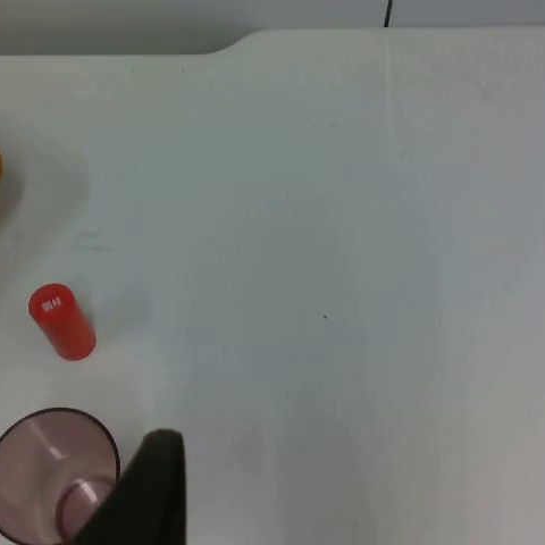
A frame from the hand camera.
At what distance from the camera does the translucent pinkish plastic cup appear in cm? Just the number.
42.0

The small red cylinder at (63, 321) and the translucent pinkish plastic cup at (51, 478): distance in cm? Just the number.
9.5

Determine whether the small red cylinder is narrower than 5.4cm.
yes

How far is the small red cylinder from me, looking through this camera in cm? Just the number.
43.6

